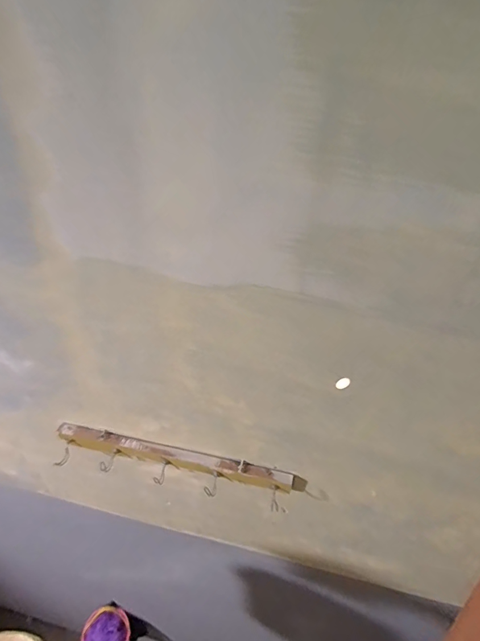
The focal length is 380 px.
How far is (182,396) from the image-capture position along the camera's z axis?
523 mm

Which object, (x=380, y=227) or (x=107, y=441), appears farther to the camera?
(x=107, y=441)

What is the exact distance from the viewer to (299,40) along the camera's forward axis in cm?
25.2

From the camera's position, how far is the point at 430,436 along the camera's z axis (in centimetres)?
47.4

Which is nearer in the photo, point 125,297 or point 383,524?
point 125,297

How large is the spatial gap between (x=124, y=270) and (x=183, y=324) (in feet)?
0.302

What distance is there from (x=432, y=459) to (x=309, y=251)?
344mm

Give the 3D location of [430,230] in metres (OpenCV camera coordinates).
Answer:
(0.158, -0.074, 0.312)

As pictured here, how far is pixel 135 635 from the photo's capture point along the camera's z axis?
52.31 inches

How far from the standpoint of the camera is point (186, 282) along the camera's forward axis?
400 mm

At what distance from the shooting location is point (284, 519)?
2.259 ft

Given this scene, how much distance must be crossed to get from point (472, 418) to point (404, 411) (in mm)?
73

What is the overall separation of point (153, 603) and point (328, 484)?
42.45 inches

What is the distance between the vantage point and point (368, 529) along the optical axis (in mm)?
621

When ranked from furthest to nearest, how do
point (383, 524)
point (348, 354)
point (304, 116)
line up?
1. point (383, 524)
2. point (348, 354)
3. point (304, 116)

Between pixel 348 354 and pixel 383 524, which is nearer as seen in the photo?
pixel 348 354

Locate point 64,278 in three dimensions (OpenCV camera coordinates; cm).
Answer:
(-19.8, -4.7, 42.3)

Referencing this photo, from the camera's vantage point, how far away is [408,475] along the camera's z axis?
531 mm

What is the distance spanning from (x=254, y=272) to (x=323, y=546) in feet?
1.867

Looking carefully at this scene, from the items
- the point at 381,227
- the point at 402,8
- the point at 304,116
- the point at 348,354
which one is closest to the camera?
the point at 402,8

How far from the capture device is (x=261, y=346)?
434 millimetres

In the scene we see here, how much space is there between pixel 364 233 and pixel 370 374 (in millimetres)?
175

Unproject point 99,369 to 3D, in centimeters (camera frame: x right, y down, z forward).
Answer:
(-20.0, 6.9, 53.6)
